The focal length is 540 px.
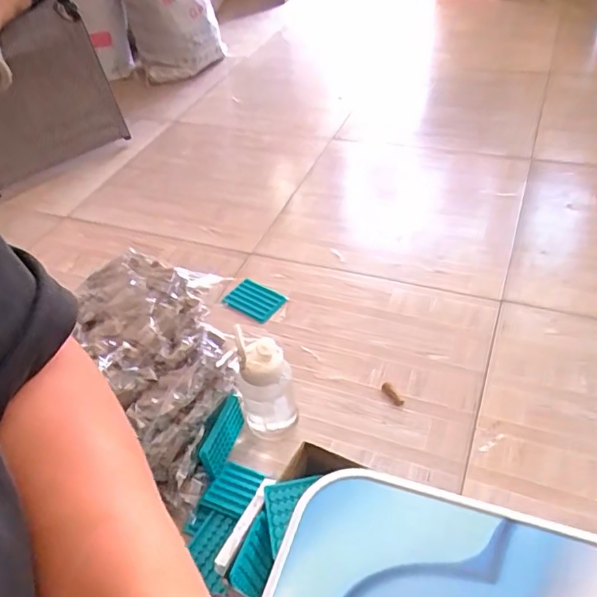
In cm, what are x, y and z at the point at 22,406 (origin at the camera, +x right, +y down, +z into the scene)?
(-13.6, 5.3, 26.8)

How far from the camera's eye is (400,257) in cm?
125.9

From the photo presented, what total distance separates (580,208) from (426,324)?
0.59 metres

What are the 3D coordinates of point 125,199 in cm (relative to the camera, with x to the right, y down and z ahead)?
(-52.9, -30.3, 165.9)

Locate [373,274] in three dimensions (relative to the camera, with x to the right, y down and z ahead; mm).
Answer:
(172, -56, 1241)

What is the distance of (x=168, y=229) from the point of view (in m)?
1.45

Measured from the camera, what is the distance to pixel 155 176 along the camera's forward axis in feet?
5.49

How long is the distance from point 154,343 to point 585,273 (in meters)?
0.94

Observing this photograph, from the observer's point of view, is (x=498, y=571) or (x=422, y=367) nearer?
(x=498, y=571)

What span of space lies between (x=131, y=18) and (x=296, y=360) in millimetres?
1765

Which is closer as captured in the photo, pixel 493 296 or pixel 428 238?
pixel 493 296

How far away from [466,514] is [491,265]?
960 millimetres

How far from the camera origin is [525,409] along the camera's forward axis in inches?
37.72

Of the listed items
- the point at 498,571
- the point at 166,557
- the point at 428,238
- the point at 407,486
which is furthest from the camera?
the point at 428,238

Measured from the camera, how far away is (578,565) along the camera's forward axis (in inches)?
11.64

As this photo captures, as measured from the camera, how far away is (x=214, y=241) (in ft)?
4.51

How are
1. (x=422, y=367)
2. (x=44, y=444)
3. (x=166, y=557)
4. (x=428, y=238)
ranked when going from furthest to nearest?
(x=428, y=238)
(x=422, y=367)
(x=44, y=444)
(x=166, y=557)

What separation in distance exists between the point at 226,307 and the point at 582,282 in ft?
2.54

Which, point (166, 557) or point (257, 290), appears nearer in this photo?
point (166, 557)

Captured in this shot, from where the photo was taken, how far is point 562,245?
1.27 m

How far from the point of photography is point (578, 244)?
4.169 feet

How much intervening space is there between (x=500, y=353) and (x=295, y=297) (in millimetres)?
446

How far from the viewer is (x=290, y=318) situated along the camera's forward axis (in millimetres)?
1169
